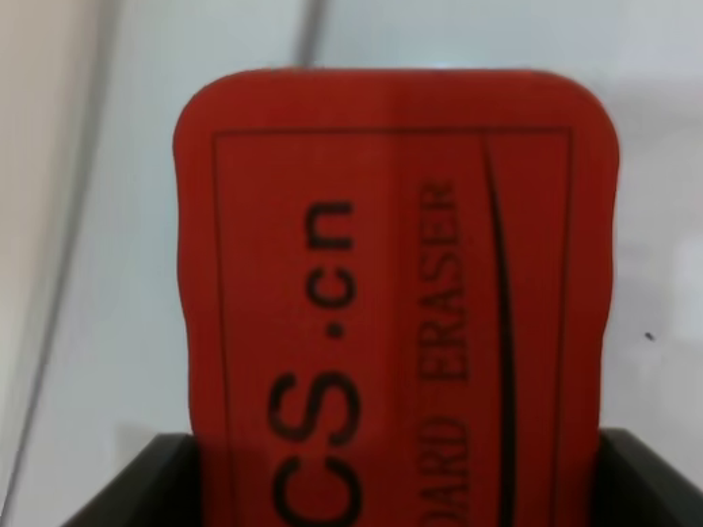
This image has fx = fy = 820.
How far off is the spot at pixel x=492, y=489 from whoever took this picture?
Maybe 3.9 in.

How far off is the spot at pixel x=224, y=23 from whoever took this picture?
Maybe 6.7 in.

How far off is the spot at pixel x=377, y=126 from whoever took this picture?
Maybe 3.7 in.

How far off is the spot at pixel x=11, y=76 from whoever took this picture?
Maybe 7.2 in.

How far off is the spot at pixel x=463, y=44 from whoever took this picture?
Maybe 6.5 in.

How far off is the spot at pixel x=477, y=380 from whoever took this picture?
Maybe 3.8 in.

